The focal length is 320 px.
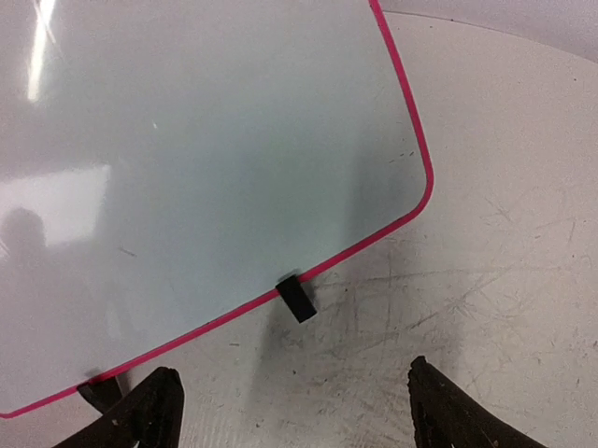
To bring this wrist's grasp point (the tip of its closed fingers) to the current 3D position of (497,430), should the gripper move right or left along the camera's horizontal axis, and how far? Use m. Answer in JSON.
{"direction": "right", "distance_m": 0.042}

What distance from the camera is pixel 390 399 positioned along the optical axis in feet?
0.578

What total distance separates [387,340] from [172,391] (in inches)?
6.00

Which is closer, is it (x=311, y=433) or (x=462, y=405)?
(x=462, y=405)

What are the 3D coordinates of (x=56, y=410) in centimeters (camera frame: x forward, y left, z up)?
(19.7, 20.6, -16.3)

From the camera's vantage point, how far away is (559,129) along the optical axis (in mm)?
243

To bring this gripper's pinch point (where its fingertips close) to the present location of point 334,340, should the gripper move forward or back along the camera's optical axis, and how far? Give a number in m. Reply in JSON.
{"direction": "forward", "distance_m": 0.106}

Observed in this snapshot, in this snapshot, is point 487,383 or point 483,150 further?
point 483,150

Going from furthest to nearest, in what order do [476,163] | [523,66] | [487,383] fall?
[523,66], [476,163], [487,383]

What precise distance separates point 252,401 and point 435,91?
1.034 ft

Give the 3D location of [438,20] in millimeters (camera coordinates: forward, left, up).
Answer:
(345, -198, 277)

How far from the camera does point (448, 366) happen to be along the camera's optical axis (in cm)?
17.8

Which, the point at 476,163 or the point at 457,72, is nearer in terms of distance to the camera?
the point at 476,163

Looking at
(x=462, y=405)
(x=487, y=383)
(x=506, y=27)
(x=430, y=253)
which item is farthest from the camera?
(x=506, y=27)

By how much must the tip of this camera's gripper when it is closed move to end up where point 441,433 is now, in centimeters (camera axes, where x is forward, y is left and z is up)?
(-3.4, -3.3, 0.1)

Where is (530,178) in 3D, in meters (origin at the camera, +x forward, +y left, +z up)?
(0.226, -0.206, 0.040)

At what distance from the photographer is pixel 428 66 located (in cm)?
30.1

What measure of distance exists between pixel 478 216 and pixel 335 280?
12.2 centimetres

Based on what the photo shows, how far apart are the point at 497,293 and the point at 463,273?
3.0cm

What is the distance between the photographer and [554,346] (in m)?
0.166

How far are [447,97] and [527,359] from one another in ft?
0.803

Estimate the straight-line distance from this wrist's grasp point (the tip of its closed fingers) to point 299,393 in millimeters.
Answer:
109

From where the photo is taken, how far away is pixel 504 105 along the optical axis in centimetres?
26.5

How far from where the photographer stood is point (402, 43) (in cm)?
32.6

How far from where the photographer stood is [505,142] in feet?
0.804

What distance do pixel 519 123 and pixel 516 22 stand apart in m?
0.239

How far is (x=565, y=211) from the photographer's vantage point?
20.7 cm
